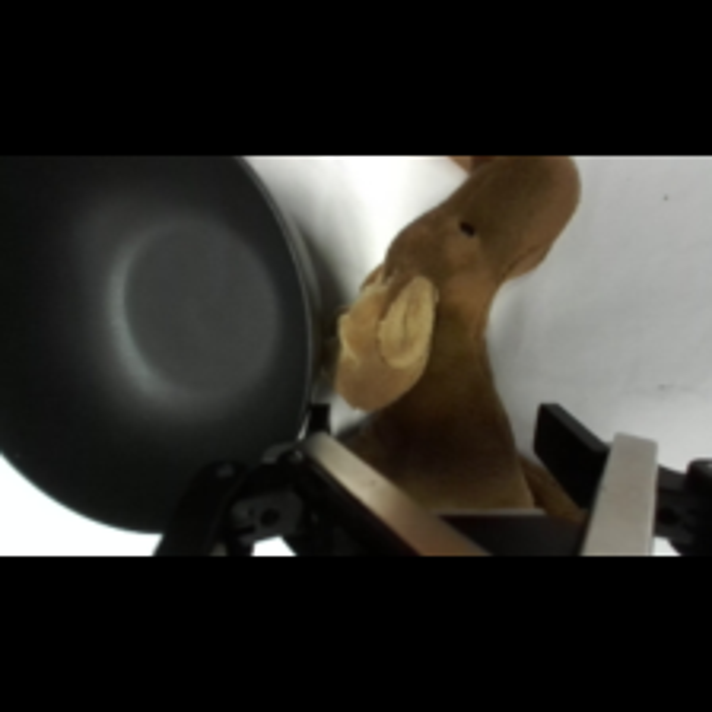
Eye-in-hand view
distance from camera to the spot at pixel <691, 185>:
142 mm
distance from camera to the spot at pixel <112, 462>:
192 mm
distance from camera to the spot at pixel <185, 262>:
193 mm
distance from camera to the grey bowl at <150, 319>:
205 mm
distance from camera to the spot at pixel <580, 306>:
160 mm
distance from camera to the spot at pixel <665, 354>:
157 mm
